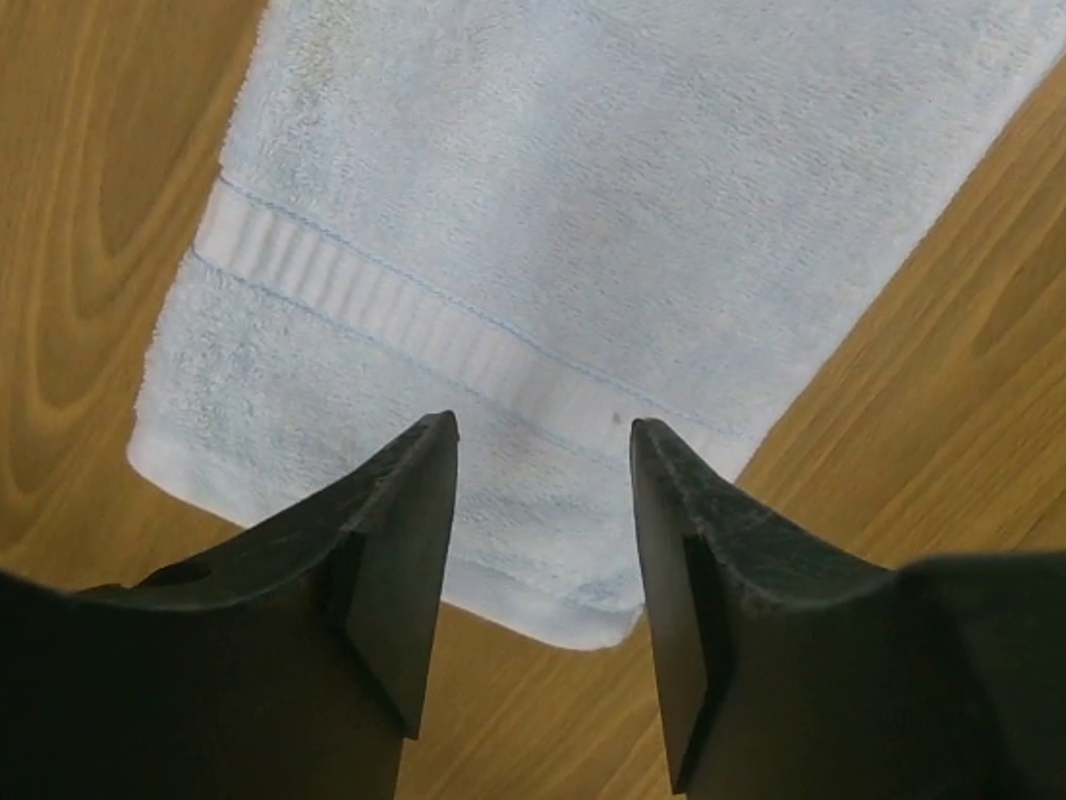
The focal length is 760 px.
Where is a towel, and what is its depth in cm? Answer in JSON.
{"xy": [589, 147], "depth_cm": 18.7}
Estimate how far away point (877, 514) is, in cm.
21.4
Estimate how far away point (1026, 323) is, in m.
0.191
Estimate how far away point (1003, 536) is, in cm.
21.2
